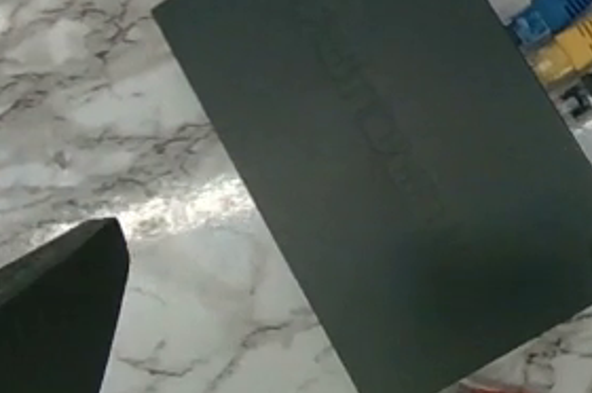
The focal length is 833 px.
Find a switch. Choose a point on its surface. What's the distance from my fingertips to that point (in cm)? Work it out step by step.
Where the fingertips would meet: at (354, 241), depth ~ 14.9 cm
Switch: at (383, 159), depth ~ 26.6 cm
Ahead = object depth - fingertip depth = 26.6 - 14.9 = 11.7 cm
Right of the fingertips ~ 0.5 cm
Down from the fingertips ~ -1.1 cm
Straight-line distance = sqrt(ahead**2 + right**2 + down**2) = sqrt(11.7**2 + 0.5**2 + (-1.1)**2) = 11.8 cm
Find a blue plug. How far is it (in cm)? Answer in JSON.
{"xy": [563, 7], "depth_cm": 26.6}
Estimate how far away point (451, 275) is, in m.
0.259
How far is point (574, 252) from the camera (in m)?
0.253
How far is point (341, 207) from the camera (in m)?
0.267
